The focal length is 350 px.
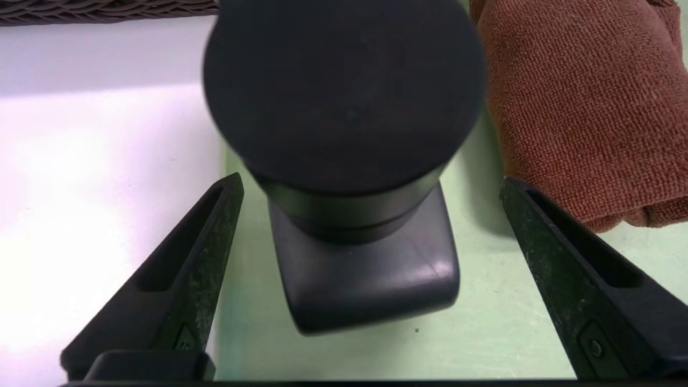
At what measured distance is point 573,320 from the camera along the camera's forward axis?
0.084m

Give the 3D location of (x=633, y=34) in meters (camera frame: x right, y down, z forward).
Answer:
(0.107, -0.059, 0.126)

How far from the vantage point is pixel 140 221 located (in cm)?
17.5

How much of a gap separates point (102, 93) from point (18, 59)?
6.0 cm

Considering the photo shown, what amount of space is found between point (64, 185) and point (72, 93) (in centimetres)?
5.6

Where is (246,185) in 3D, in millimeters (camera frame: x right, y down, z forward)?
(-50, -5, 177)

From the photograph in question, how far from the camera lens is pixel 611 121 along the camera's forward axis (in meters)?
0.123

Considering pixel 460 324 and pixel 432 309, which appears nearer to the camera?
pixel 432 309

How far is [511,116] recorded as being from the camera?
0.146 meters

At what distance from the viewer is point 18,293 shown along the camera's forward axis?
0.544 ft

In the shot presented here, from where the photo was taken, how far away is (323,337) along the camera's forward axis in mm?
157

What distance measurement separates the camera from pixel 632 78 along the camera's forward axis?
122 mm

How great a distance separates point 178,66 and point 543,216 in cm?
20.2

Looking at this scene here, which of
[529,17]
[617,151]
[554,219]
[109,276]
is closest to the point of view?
[554,219]

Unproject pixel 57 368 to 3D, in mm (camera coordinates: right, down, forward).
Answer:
(-130, 79, 156)

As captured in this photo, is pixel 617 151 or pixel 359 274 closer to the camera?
pixel 359 274

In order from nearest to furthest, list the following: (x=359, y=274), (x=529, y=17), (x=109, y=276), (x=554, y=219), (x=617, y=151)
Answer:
(x=359, y=274)
(x=554, y=219)
(x=617, y=151)
(x=529, y=17)
(x=109, y=276)

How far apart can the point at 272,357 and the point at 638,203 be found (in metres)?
0.155

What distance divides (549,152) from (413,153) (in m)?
0.126

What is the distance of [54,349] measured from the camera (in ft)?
0.520

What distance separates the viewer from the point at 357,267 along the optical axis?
0.210ft

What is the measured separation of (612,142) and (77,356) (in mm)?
163

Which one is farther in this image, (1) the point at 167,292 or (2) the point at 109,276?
(2) the point at 109,276
